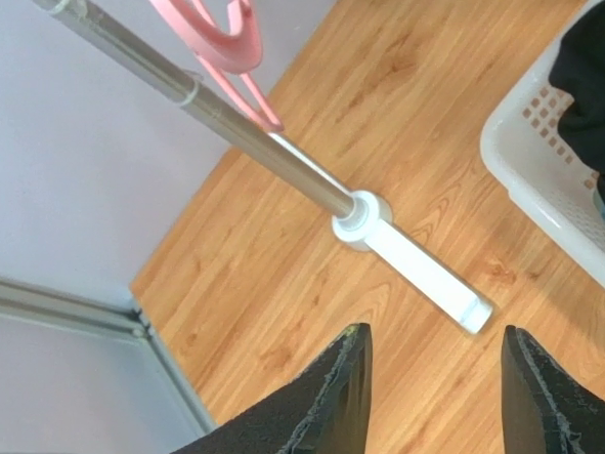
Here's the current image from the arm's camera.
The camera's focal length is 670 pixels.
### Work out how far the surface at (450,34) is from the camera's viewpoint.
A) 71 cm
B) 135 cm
A)

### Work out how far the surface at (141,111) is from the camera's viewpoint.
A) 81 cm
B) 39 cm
A)

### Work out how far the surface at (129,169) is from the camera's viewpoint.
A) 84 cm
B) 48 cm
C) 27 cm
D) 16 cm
A)

